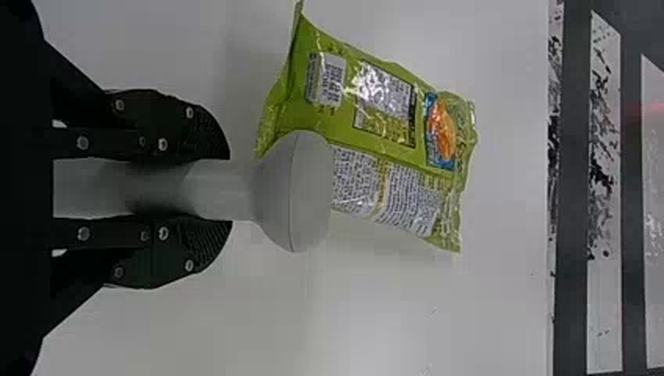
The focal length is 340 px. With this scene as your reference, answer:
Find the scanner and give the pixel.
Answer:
(296, 193)

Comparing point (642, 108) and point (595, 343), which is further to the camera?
point (642, 108)

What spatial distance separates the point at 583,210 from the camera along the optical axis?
197.1cm

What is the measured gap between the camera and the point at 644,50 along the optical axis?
2588 mm

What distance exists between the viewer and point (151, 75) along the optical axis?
0.818 feet

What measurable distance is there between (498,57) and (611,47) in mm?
2618

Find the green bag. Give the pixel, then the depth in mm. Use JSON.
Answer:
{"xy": [373, 141], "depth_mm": 273}

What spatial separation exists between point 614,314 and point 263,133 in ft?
8.578

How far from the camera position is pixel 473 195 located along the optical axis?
413 mm

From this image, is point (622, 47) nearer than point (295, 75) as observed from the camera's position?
No

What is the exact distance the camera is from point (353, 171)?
0.265 m

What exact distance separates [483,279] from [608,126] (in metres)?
2.465

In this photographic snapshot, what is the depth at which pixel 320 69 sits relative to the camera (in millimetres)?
260

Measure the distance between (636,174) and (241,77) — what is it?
9.816 ft

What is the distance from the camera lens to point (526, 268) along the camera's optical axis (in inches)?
17.72

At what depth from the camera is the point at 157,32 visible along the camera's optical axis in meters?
0.253

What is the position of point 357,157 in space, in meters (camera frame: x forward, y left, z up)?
(0.266, -0.016, 0.023)

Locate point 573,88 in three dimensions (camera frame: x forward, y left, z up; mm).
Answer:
(2035, -1428, 592)

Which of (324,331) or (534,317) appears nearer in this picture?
(324,331)
